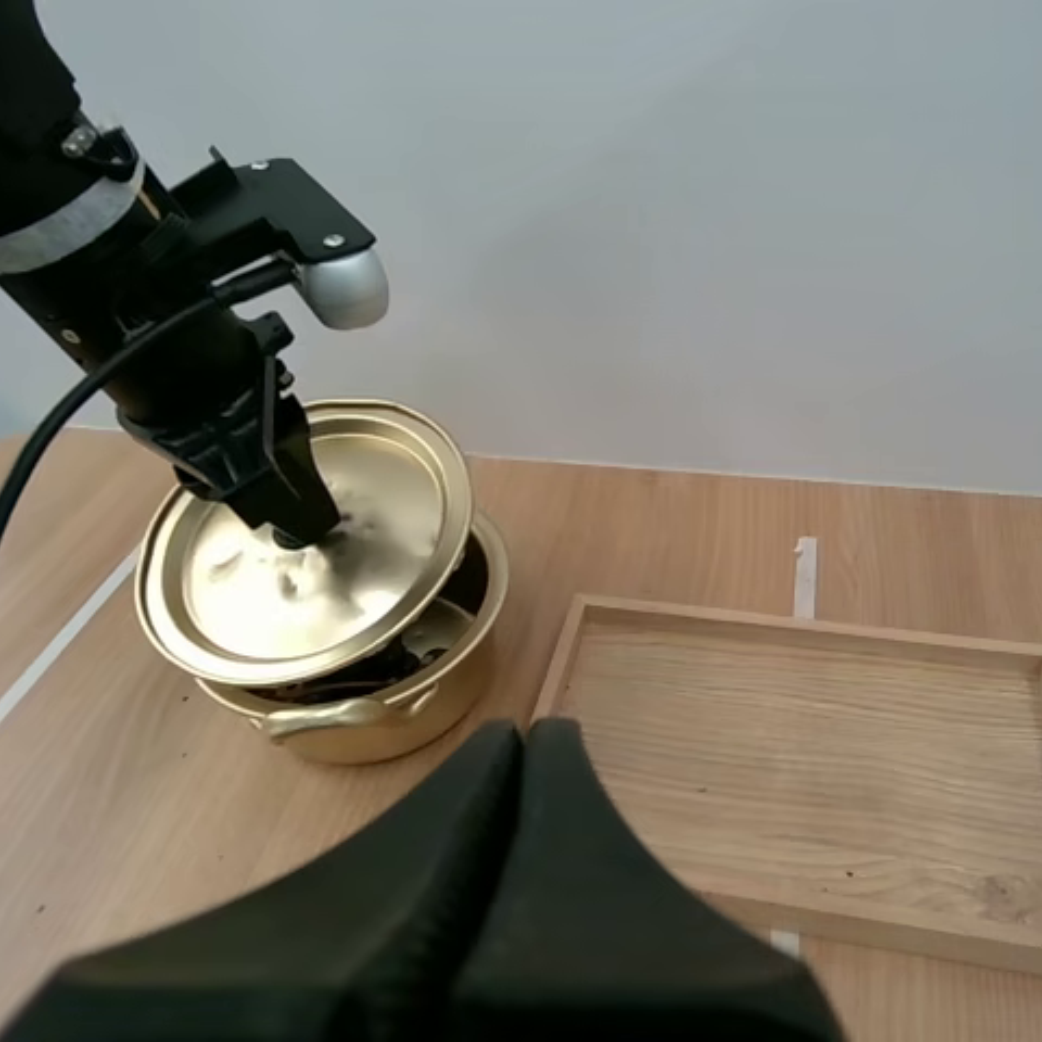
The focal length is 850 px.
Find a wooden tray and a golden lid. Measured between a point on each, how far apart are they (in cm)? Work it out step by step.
Wooden tray: at (845, 782), depth: about 40.4 cm
Golden lid: at (252, 613), depth: about 39.0 cm
Gap in the image plane: about 29.0 cm
Depth gap = 40.4 - 39.0 = 1.4 cm
Straight-line distance = sqrt(gap in the image plane^2 + depth gap^2) = sqrt(29.0^2 + 1.4^2) = 29.0 cm
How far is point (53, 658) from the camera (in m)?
0.51
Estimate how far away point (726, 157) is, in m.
0.45
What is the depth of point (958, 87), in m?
0.41
